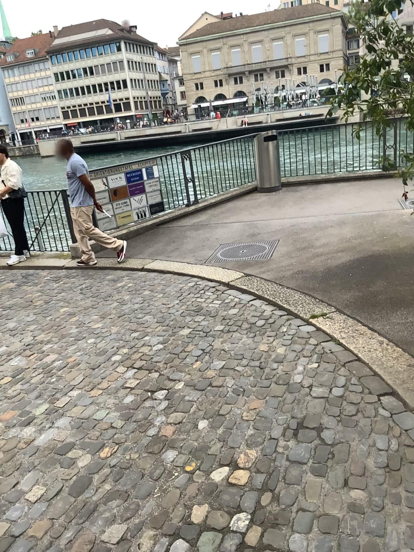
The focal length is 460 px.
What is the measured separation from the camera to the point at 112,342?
386 cm

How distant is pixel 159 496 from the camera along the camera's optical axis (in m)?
2.11

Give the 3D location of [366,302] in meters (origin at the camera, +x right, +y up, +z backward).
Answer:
(1.37, -0.27, -3.93)

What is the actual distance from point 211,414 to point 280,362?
727 mm

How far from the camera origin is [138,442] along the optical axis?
2514mm

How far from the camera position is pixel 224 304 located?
450cm

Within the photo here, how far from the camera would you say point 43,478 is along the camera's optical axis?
7.60 feet

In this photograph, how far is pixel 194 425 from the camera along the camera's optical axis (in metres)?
2.60

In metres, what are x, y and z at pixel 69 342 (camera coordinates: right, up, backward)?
(-1.18, -0.63, -3.96)

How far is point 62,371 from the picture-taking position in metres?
3.45

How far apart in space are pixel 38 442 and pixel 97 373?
788mm

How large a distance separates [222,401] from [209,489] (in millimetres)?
738

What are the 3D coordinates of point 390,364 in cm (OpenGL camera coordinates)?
(119, -61, -296)

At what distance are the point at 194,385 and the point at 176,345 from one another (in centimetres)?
69

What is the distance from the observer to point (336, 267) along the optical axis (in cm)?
477

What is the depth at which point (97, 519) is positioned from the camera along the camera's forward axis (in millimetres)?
2018
